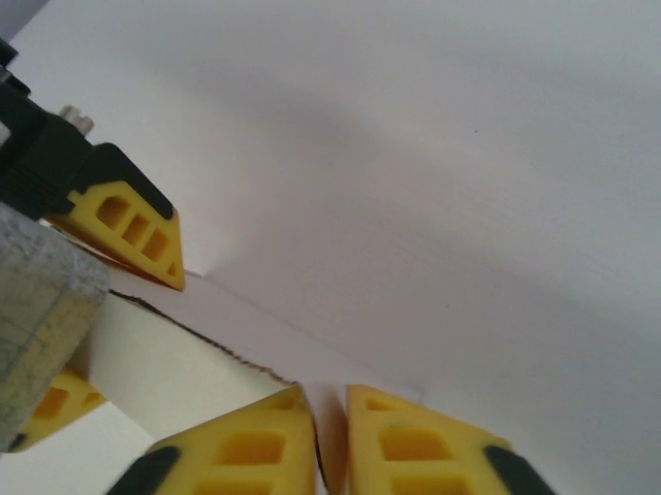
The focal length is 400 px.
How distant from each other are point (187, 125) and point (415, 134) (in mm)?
189

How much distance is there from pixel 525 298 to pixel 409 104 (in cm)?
14.3

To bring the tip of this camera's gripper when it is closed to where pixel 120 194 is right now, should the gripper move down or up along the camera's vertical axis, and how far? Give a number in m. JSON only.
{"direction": "up", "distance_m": 0.054}

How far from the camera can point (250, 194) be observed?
0.907 feet

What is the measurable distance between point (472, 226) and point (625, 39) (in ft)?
0.47

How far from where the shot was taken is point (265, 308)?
238 millimetres

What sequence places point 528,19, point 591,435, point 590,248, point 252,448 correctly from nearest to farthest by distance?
1. point 252,448
2. point 591,435
3. point 590,248
4. point 528,19

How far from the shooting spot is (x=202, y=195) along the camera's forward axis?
291 millimetres

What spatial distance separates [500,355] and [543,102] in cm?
14.8

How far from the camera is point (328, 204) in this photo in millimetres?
252

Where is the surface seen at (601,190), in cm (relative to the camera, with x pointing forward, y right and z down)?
(20.1, 13.6, -2.9)

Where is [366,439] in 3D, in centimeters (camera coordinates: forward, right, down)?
(6.7, 0.6, 3.2)

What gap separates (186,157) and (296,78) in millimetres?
105

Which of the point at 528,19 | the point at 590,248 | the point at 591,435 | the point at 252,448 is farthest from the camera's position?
the point at 528,19

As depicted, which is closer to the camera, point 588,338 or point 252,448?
point 252,448

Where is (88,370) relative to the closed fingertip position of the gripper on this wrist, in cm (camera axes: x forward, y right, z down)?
(4.6, -8.6, 0.8)

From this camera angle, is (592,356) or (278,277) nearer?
(592,356)

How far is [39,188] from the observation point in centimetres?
11.8

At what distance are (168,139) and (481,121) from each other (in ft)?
0.79

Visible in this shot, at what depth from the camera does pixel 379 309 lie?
0.21 m

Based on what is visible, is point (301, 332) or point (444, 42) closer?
point (301, 332)

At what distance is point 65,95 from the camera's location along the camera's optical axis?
41.2 centimetres

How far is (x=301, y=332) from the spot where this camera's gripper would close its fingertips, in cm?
13.3

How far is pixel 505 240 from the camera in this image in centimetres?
20.8

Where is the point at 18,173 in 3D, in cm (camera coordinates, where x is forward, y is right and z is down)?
(11.3, -8.9, -2.1)

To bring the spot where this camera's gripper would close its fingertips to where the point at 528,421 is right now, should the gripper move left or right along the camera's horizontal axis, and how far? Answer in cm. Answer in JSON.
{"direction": "right", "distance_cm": 8.4}

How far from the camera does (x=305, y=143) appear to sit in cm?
27.8
